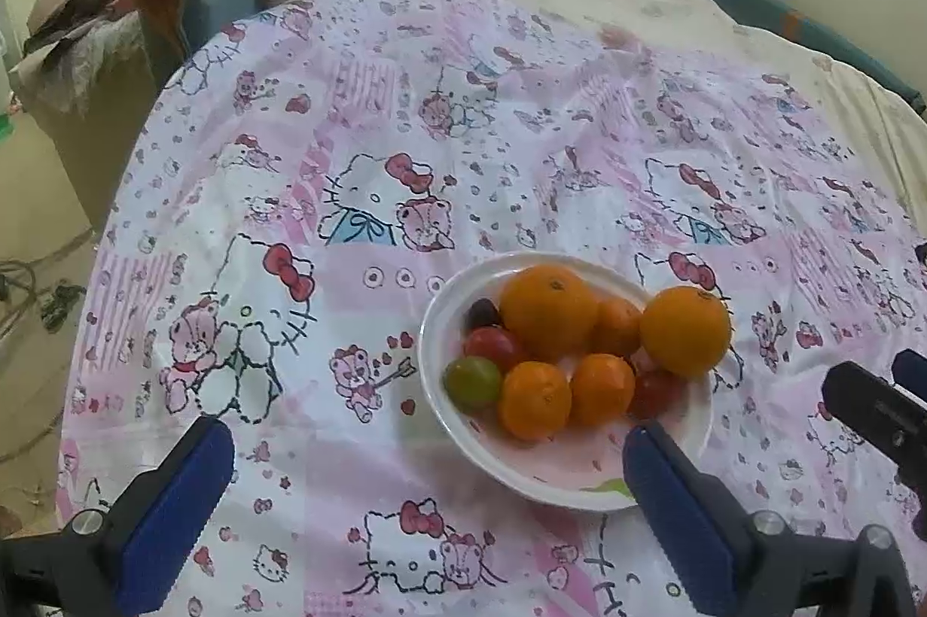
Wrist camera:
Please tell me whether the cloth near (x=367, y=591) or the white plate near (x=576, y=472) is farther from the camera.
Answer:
The white plate is farther.
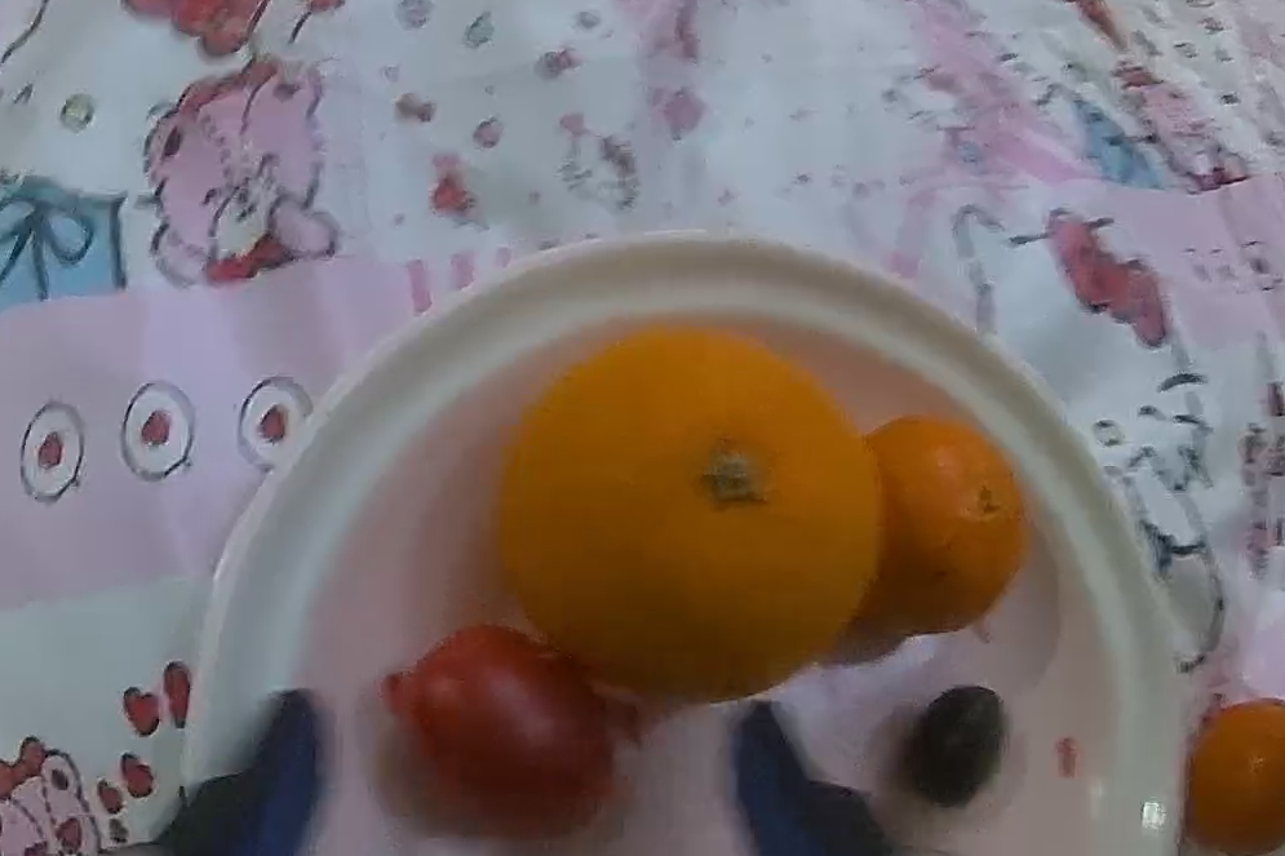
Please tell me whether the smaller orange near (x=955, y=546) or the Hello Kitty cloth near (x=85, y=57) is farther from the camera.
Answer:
The Hello Kitty cloth is farther.
